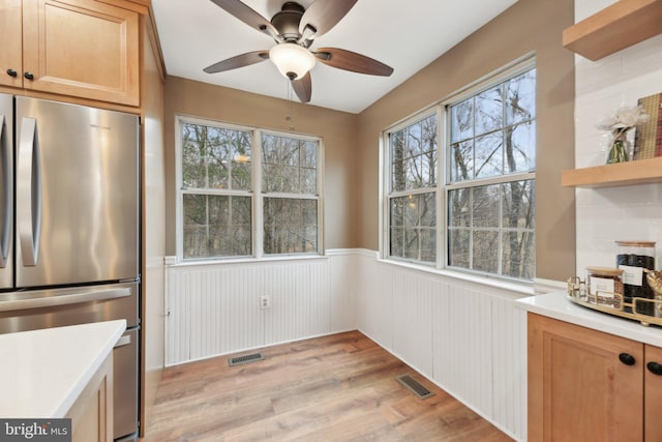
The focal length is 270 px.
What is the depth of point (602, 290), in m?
1.08
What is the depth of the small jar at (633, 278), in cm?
106.6
